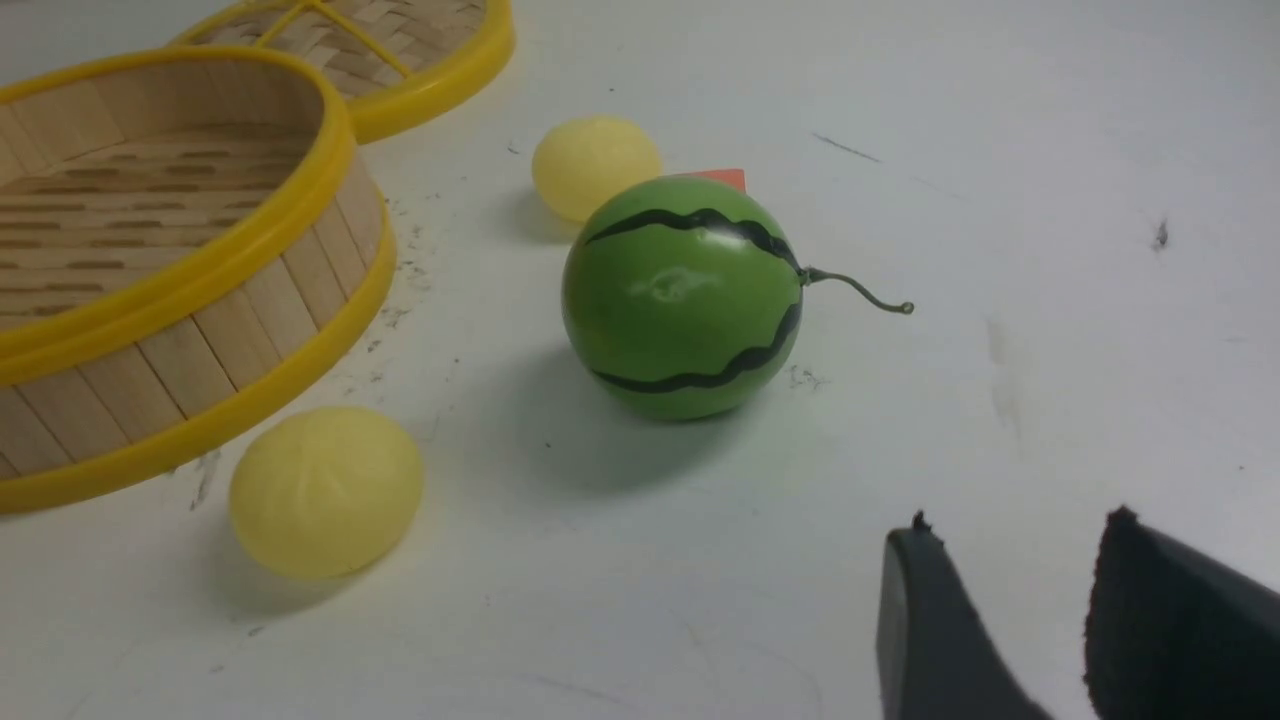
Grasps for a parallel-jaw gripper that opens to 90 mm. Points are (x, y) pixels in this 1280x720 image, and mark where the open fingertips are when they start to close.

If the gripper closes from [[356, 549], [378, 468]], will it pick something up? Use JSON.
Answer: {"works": false, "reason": "too_narrow"}

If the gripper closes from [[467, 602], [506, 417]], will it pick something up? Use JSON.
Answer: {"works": false, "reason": "misses"}

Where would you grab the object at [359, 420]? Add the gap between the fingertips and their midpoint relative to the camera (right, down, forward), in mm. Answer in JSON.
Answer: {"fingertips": [[215, 578], [454, 445]], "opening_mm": 78, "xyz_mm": [-98, 41, 280]}

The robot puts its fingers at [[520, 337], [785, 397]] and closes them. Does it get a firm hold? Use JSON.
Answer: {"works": false, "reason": "slips"}

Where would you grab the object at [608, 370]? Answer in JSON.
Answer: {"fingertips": [[542, 335], [807, 249]]}

